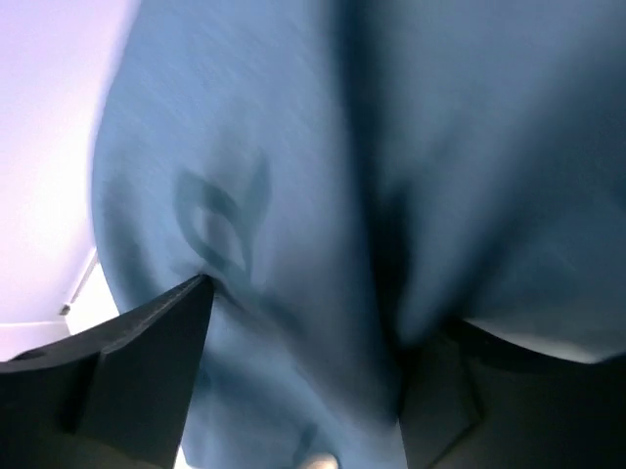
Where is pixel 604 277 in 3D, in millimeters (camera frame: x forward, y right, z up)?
(91, 69, -11)

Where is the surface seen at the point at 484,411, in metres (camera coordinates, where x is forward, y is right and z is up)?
(0.063, 0.028, -0.030)

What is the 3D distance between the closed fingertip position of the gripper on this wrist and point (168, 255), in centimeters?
5.3

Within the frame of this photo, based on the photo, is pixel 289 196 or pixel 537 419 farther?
pixel 289 196

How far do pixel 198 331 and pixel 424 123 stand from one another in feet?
0.328

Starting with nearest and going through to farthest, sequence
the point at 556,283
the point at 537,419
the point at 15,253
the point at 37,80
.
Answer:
the point at 537,419
the point at 556,283
the point at 37,80
the point at 15,253

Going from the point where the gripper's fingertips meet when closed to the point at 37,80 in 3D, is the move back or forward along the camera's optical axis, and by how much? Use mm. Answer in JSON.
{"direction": "forward", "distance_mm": 224}

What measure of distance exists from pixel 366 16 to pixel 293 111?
0.029m

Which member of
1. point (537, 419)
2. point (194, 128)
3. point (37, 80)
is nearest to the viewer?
point (537, 419)

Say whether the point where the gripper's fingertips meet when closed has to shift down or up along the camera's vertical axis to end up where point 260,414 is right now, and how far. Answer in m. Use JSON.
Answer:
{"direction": "down", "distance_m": 0.053}

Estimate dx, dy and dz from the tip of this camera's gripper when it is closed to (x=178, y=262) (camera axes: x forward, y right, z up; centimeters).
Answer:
(0.2, -4.7, 0.6)

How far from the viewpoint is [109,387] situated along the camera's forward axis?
7.6cm

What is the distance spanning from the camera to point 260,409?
148mm

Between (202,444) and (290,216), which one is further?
(202,444)

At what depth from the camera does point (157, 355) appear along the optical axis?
0.331 feet

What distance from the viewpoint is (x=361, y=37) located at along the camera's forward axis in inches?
3.89

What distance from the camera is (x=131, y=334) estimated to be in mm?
89

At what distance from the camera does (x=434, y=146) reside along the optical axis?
0.096 m

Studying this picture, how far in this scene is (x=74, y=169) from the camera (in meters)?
0.469

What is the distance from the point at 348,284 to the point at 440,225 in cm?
3.0

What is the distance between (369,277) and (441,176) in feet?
0.110

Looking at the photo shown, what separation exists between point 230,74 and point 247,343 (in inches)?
3.60

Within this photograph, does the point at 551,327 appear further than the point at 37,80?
No

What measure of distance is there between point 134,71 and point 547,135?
13.2 centimetres

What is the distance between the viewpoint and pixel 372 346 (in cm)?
11.1

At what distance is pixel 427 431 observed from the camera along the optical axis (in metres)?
0.092

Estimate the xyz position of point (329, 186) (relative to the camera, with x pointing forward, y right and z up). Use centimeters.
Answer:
(10.4, 0.5, 1.3)
